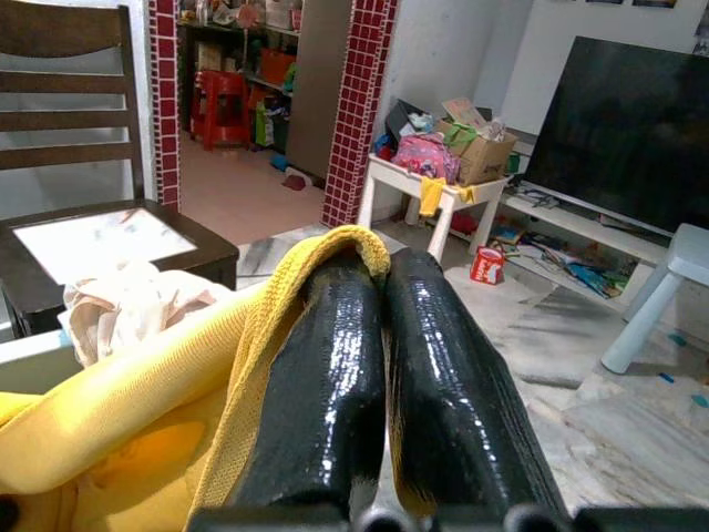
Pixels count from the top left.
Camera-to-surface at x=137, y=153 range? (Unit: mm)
1154 mm
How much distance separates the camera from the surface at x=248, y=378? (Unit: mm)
82 mm
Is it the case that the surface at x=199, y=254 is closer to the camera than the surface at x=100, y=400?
No
